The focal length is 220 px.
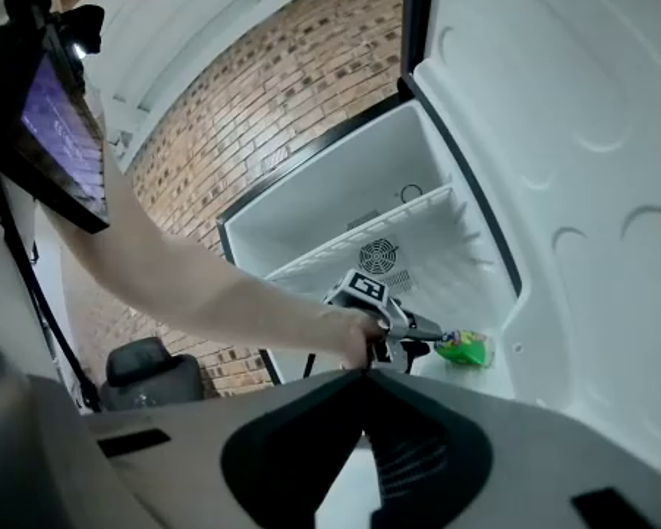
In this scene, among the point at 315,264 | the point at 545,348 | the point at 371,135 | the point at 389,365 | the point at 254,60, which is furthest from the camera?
the point at 254,60

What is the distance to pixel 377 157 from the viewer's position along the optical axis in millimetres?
331

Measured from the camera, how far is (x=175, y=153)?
40.49 inches

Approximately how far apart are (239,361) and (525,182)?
103.9cm

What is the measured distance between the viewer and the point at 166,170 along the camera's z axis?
1064 millimetres

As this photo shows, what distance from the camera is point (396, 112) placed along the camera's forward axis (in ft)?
0.792

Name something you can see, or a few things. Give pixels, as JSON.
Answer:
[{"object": "black chair", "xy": [139, 370]}, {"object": "open fridge door", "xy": [632, 175]}]

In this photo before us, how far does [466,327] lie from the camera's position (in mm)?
387

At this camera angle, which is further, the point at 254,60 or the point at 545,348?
the point at 254,60

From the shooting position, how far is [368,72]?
0.588 m

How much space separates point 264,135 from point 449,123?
79.9cm

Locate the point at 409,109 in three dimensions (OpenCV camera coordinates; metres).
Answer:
(0.097, -0.201, 0.234)

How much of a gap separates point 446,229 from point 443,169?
0.178 meters

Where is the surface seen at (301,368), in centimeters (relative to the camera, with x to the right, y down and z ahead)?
(-5.7, 19.1, 39.0)

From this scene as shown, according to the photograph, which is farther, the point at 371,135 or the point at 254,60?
the point at 254,60

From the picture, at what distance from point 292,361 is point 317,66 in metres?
0.957

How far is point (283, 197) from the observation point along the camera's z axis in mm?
368

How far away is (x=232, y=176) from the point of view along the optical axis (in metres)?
0.838
